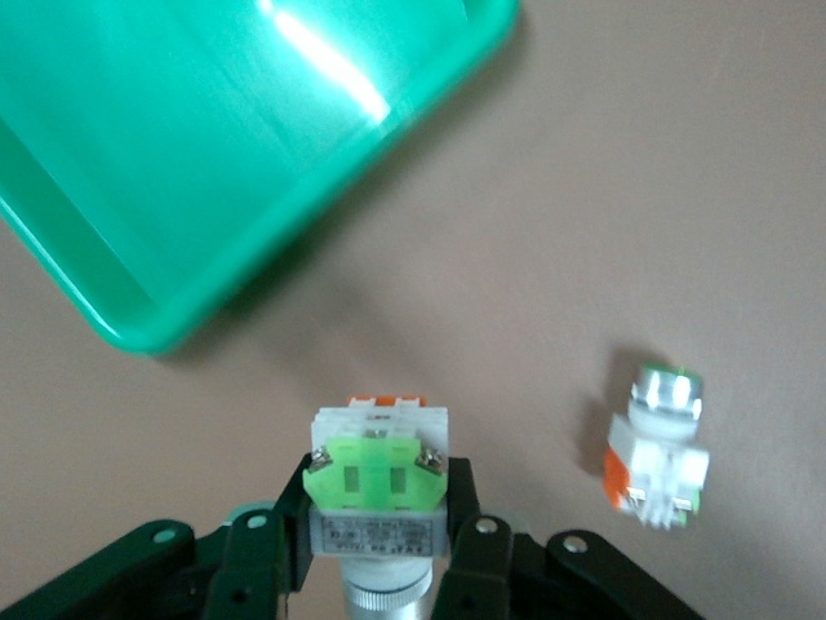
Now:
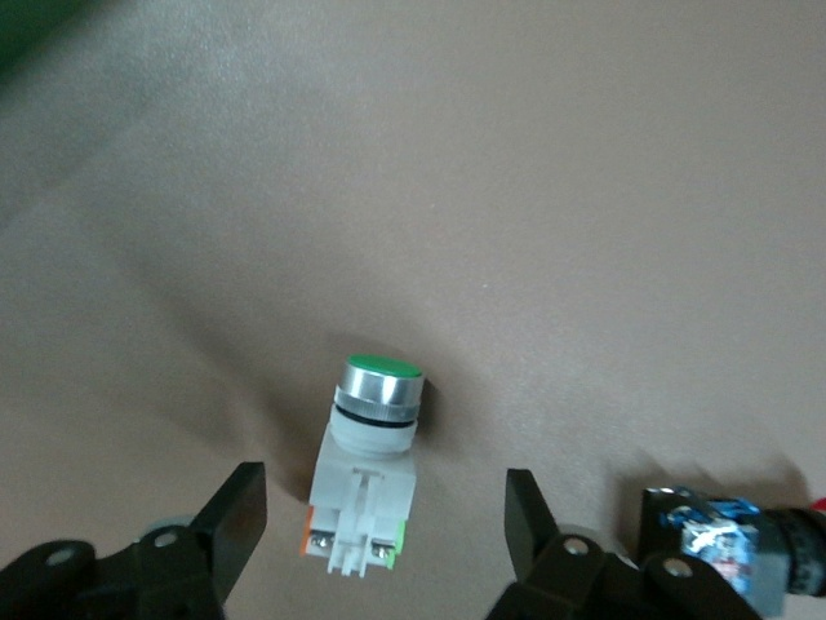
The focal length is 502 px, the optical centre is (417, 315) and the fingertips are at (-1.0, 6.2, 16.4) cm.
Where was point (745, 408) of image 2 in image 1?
out of view
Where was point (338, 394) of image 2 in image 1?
[635, 389]
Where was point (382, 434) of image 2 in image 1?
[675, 421]
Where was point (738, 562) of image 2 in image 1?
out of view
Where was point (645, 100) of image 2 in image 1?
out of view
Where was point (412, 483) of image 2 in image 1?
[705, 461]
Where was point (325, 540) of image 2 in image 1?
[639, 497]
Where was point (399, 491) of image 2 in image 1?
[695, 466]
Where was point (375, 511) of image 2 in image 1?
[677, 480]
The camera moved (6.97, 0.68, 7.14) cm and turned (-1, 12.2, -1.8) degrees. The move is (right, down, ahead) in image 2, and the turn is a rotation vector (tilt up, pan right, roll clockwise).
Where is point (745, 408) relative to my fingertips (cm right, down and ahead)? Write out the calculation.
Same point in image 1: out of view, so can't triangulate
Estimated depth ≈ 19.1 cm
Right of the camera = (x - centre x) · depth / focal length = (745 - 417) · 19.1 / 502 = 12.5 cm
Down from the camera = (y - centre y) · depth / focal length = (408 - 315) · 19.1 / 502 = 3.5 cm
Offset = (right, down, depth) - fingertips = (12.5, 3.5, 19.1) - (-1.0, 6.2, 16.4) = (13.5, -2.7, 2.7) cm
Between the fingers? no
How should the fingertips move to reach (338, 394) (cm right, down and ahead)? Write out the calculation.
Same point in image 1: (635, 389)
Lens distortion: small
With the camera's turn undone = (635, 389) rotated by (1, -12.2, 1.8) degrees = (515, 380)
Disparity in x = 515 - 338 = 177 px
Pixels from centre = 515 - 417 = 98 px
Depth = (focal length · move right - pixels from centre · move ahead) / disparity = (502 · 6.97 - 98 · 7.14) / 177 = (3498.94 - 699.72) / 177 = 2799.22 / 177 = 15.8 cm
Right of the camera = (x - centre x) · depth / focal length = (338 - 417) · 15.8 / 502 = -2.5 cm
Down from the camera = (y - centre y) · depth / focal length = (394 - 315) · 15.8 / 502 = 2.5 cm
Offset = (right, down, depth) - fingertips = (-2.5, 2.5, 15.8) - (-1.0, 6.2, 16.4) = (-1.5, -3.7, -0.6) cm
Between the fingers? no
